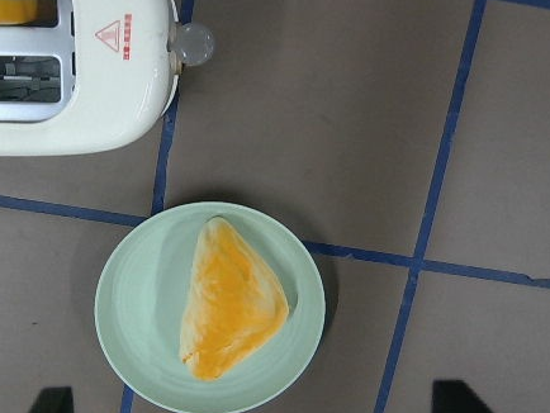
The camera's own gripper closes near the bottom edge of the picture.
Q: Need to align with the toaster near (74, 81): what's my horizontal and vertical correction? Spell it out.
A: Nine centimetres left and ten centimetres up.
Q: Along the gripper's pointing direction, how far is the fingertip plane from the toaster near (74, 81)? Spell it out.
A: Eighteen centimetres.
